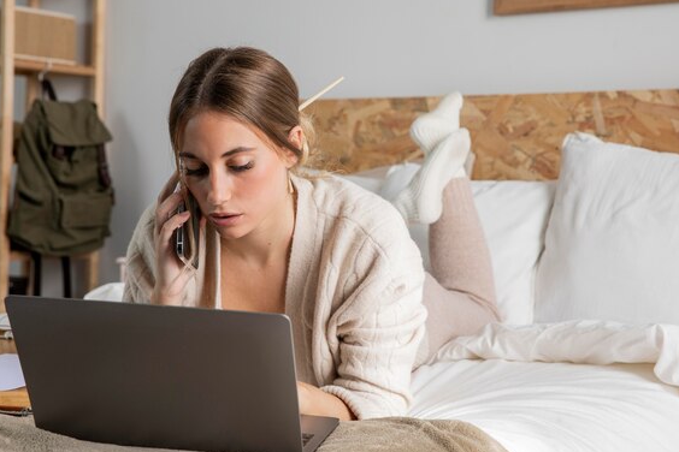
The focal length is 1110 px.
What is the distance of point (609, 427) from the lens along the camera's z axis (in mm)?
1636

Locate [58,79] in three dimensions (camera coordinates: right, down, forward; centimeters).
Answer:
(-99, -51, 389)

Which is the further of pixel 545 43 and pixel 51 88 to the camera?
pixel 51 88

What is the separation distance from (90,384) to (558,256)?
1.38 m

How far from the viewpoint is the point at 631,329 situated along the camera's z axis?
6.33 ft

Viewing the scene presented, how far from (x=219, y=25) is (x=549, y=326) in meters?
1.73

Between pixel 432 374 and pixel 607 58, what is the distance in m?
1.10

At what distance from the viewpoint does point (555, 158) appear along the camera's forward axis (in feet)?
8.92

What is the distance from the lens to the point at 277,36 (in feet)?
10.7

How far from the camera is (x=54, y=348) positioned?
116 centimetres

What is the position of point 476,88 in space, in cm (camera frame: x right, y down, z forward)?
(36, -36, 290)

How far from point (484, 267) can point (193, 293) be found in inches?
33.1

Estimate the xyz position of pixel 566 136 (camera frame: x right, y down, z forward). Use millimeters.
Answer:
(533, -211, 2610)

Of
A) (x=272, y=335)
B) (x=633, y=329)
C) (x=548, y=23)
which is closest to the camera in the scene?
(x=272, y=335)

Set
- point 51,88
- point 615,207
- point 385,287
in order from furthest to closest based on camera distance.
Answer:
point 51,88, point 615,207, point 385,287

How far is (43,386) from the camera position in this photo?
47.1 inches

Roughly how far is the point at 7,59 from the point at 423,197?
5.69ft

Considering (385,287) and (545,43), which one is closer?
(385,287)

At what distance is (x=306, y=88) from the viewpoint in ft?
10.6

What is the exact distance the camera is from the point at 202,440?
115 cm

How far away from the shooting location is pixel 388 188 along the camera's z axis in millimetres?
2557

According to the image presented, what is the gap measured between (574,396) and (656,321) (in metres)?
0.47
